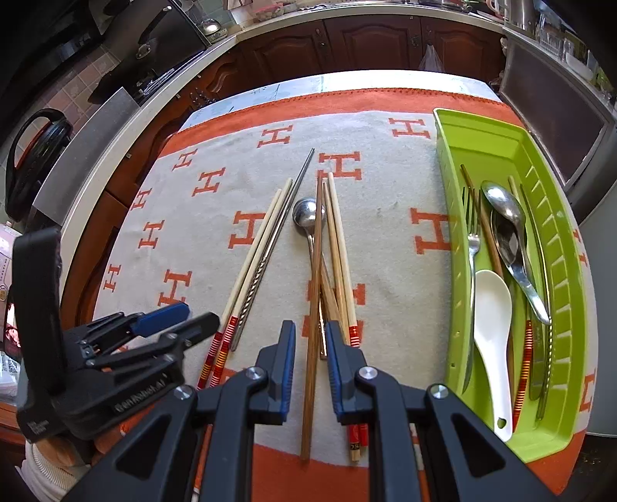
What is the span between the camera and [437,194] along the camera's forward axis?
18.8cm

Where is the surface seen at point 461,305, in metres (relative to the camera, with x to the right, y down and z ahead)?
(0.095, 0.025, 0.124)

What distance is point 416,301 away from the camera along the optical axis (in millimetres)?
161

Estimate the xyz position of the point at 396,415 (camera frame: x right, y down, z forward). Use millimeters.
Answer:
(26, 44, 57)

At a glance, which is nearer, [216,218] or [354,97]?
[216,218]

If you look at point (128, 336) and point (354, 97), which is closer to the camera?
point (128, 336)

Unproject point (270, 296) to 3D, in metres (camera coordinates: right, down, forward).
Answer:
(-0.032, 0.025, 0.193)

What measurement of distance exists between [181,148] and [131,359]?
1.317 feet

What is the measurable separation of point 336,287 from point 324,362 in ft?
0.186

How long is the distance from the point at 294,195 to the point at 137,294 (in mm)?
231

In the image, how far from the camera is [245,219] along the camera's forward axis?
0.765 feet

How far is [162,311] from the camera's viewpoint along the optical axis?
0.573ft

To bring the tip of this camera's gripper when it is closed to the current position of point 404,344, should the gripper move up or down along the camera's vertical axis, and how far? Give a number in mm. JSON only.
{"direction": "down", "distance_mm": 19}

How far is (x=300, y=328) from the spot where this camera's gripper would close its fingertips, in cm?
4.9

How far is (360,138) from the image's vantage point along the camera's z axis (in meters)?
0.240

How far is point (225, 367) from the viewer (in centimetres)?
17.8

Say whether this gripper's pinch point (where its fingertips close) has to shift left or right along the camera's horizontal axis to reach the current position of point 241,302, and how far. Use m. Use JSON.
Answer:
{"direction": "left", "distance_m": 0.059}

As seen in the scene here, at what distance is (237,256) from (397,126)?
23.7cm

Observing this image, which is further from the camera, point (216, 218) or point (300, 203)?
point (216, 218)

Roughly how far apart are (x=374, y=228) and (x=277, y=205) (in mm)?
96

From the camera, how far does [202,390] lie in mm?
70

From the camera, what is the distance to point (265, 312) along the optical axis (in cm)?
18.8

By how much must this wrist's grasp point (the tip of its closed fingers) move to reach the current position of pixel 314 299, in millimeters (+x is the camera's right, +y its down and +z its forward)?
(3, -12, 47)

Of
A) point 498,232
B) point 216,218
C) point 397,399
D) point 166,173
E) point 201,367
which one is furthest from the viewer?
point 166,173

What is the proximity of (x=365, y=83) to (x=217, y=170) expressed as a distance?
28.2 cm

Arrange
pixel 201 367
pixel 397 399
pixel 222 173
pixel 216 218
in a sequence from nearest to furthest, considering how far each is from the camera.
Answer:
pixel 397 399, pixel 201 367, pixel 216 218, pixel 222 173

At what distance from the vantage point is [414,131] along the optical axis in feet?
0.741
